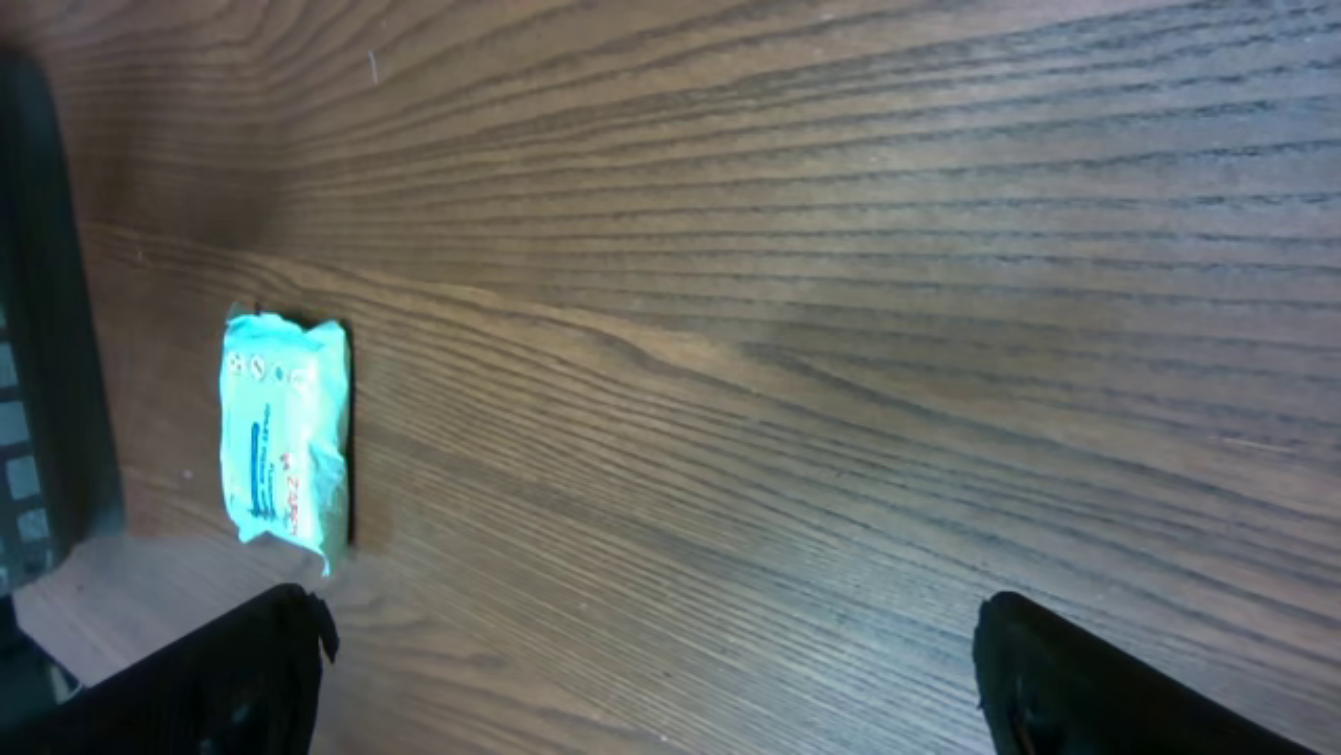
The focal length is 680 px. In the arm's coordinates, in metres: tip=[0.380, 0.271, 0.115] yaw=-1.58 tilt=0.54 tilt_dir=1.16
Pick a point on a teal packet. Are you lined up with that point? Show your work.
Teal packet: pixel (286, 363)
Spot straight below the gripper: (867, 413)
Error right in the picture ≈ -0.257 m
Error up in the picture ≈ -0.010 m (measured in the arm's xy plane; from this camera angle, the point appears above the landing spot)
Picture right, in the arm's axes = (cos(yaw), sin(yaw)) = (cos(-1.58), sin(-1.58)) = (-0.009, -1.000)
Picture up, in the arm's axes = (-sin(yaw), cos(yaw)) = (1.000, -0.009)
Move = error right · picture right + error up · picture up = -0.257 · (-0.009, -1.000) + (-0.010) · (1.000, -0.009) = (-0.008, 0.257) m
Target = tip + move = (0.380, 0.271) + (-0.008, 0.257) = (0.372, 0.528) m
Distance to move = √((-0.008)² + 0.257²) = 0.257 m
Lined up (within 0.02 m)? 0.257 ≥ 0.02, so no
